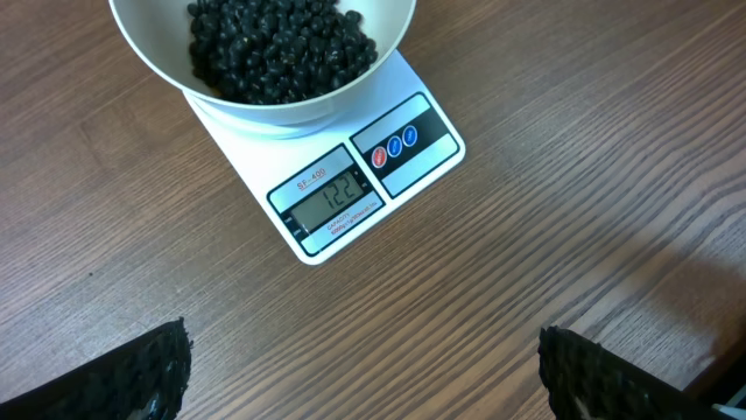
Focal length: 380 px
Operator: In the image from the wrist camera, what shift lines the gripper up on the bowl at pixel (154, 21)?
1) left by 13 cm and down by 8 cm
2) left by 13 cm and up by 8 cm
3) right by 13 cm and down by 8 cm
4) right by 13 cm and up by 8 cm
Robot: 2
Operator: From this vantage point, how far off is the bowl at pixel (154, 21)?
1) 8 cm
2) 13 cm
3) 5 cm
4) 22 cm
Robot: 4
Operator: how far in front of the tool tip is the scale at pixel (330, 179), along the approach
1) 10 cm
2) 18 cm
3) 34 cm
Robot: 2
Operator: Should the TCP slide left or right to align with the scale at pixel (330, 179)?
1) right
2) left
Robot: 2
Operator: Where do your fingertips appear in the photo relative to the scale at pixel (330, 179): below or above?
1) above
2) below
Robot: 2
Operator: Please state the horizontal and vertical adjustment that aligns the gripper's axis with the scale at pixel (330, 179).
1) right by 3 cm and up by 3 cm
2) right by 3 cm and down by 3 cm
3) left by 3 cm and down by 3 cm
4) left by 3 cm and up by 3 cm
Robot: 3
